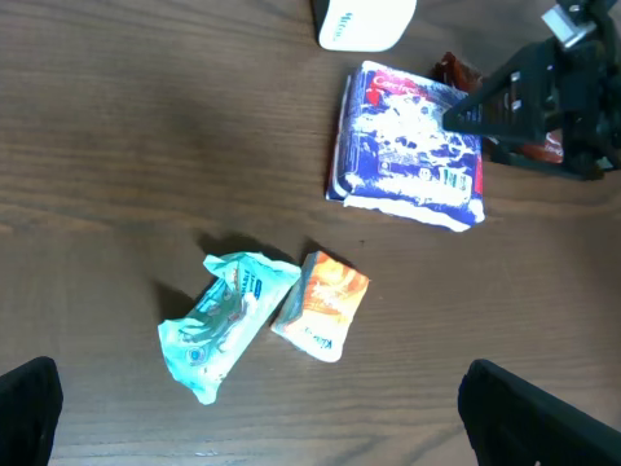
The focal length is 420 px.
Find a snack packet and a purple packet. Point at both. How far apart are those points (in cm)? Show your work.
Snack packet: pixel (313, 321), depth ≈ 31.8 cm
Purple packet: pixel (405, 163), depth ≈ 34.1 cm
Difference across the image ≈ 14.6 cm
Depth difference = 34.1 - 31.8 = 2.3 cm
Straight-line distance = √(difference across the image² + depth difference²) = √(14.6² + 2.3²) = 14.8 cm
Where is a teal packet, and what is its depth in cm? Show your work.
Location: (205, 338)
Opposite edges: (176, 379), (261, 255)
Apparent size = √((261 - 176)² + (379 - 255)²) = 150 px
Actual size ≈ 10.7 cm
Distance from the camera = focal length × actual size / apparent size = 420 × 10.7 / 150 = 30.0 cm
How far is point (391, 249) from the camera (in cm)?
38.5
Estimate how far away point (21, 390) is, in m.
0.084
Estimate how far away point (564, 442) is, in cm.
6.5
